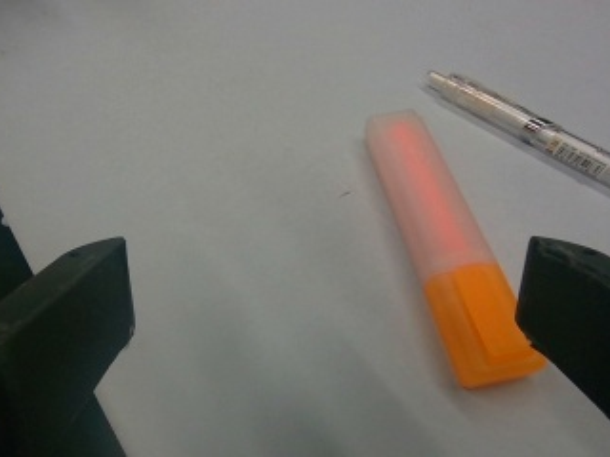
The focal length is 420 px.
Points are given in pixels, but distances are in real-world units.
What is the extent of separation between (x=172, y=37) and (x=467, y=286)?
213mm

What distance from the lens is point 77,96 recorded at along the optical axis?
21.5 centimetres

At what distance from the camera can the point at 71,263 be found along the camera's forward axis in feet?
0.25

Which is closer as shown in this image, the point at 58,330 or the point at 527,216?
the point at 58,330

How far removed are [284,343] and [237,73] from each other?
0.489ft

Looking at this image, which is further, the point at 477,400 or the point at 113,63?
the point at 113,63

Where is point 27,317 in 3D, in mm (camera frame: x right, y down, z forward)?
(-42, 13, 60)

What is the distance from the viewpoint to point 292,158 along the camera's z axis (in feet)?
0.62

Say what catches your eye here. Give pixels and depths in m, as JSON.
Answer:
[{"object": "thin white pen", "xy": [572, 155], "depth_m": 0.183}, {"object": "orange highlighter", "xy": [450, 250], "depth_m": 0.149}]

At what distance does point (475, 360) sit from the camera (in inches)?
5.14

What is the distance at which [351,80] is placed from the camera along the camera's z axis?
0.716ft

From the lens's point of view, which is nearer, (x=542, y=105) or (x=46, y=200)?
(x=46, y=200)

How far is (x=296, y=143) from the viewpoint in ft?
0.64

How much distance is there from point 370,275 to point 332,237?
0.02 meters

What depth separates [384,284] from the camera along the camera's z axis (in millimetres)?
158

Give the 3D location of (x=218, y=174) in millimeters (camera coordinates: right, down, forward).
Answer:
(-39, -25, 186)

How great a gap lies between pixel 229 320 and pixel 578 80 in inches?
8.32

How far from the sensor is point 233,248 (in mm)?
166
